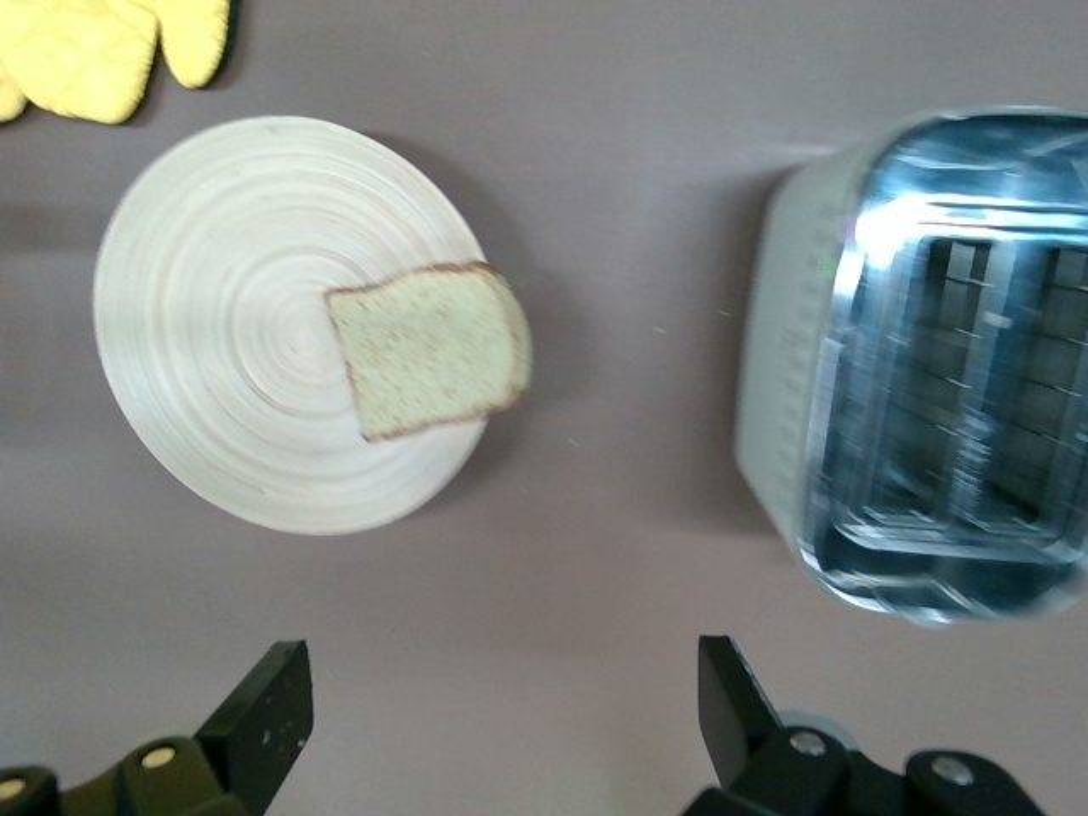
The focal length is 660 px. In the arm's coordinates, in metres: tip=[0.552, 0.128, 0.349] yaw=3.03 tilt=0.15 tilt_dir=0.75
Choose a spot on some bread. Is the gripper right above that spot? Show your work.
Bread: pixel (436, 347)
Where the gripper would land: (572, 386)
Offset right in the picture ~ -0.092 m
Offset up in the picture ~ 0.036 m
Picture right, in the arm's axes = (cos(yaw), sin(yaw)) = (cos(3.03), sin(3.03)) = (-0.994, 0.111)
Picture up, in the arm's axes = (-sin(yaw), cos(yaw)) = (-0.111, -0.994)
Move = offset right * picture right + offset up * picture up = -0.092 * (-0.994, 0.111) + 0.036 * (-0.111, -0.994) = (0.087, -0.046) m
Target = tip + move = (0.552, 0.128) + (0.087, -0.046) = (0.639, 0.082) m
Distance to move = sqrt(0.087**2 + (-0.046)**2) = 0.098 m
Lined up (within 0.02 m)? 0.098 >= 0.02, so no
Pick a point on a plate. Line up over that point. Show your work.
Plate: pixel (269, 211)
Where the gripper would land: (572, 386)
Offset right in the picture ~ -0.217 m
Offset up in the picture ~ 0.131 m
Picture right, in the arm's axes = (cos(yaw), sin(yaw)) = (cos(3.03), sin(3.03)) = (-0.994, 0.111)
Picture up, in the arm's axes = (-sin(yaw), cos(yaw)) = (-0.111, -0.994)
Move = offset right * picture right + offset up * picture up = -0.217 * (-0.994, 0.111) + 0.131 * (-0.111, -0.994) = (0.201, -0.154) m
Target = tip + move = (0.552, 0.128) + (0.201, -0.154) = (0.753, -0.026) m
Distance to move = sqrt(0.201**2 + (-0.154)**2) = 0.253 m
Lined up before the move (within 0.02 m)? 0.253 >= 0.02, so no
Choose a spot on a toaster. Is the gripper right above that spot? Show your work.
Toaster: pixel (912, 417)
Where the gripper would land: (572, 386)
Offset right in the picture ~ 0.189 m
Offset up in the picture ~ 0.010 m, after correcting for the viewing angle (in raw pixels, the point is below the landing spot)
Picture right, in the arm's axes = (cos(yaw), sin(yaw)) = (cos(3.03), sin(3.03)) = (-0.994, 0.111)
Picture up, in the arm's axes = (-sin(yaw), cos(yaw)) = (-0.111, -0.994)
Move = offset right * picture right + offset up * picture up = 0.189 * (-0.994, 0.111) + 0.010 * (-0.111, -0.994) = (-0.189, 0.011) m
Target = tip + move = (0.552, 0.128) + (-0.189, 0.011) = (0.363, 0.139) m
Distance to move = sqrt((-0.189)**2 + 0.011**2) = 0.189 m
Lined up (within 0.02 m)? 0.189 >= 0.02, so no
